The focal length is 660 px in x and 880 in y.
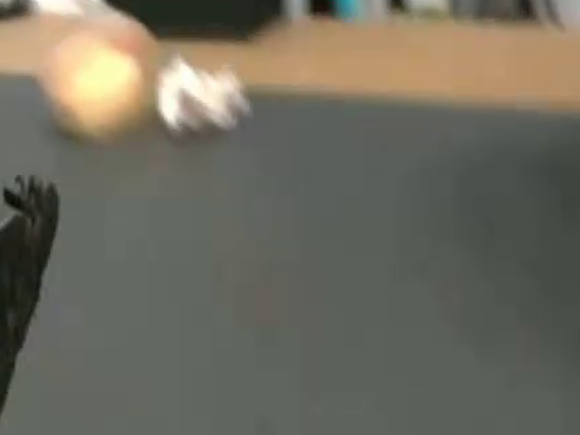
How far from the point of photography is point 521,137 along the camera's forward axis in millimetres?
472

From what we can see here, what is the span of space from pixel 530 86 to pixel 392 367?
1.152 feet

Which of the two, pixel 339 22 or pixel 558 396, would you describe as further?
pixel 339 22

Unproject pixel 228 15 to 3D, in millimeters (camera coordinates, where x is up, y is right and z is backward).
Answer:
(168, -68, -724)

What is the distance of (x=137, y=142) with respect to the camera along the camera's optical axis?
0.497m

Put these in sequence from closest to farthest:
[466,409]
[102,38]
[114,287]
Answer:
[466,409], [114,287], [102,38]

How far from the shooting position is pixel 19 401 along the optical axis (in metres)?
0.279

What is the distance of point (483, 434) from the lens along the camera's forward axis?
0.823 ft

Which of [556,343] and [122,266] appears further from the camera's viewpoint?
[122,266]

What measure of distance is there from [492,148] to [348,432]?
0.844ft

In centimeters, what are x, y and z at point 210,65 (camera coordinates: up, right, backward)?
(11.5, -8.0, -65.9)

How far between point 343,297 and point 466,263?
0.228 feet

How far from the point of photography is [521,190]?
407 mm

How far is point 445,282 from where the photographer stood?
0.333 m

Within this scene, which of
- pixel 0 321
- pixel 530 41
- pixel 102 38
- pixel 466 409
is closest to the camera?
pixel 0 321

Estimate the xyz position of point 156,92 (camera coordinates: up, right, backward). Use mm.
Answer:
(76, -108, -530)

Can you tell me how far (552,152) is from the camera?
448mm

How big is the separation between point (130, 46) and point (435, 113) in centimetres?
24.2

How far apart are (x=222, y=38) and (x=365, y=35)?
158 mm

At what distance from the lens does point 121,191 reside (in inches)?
17.14

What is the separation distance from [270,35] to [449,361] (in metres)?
0.513

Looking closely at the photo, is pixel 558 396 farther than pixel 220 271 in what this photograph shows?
No

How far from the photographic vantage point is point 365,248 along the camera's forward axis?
36.3 cm
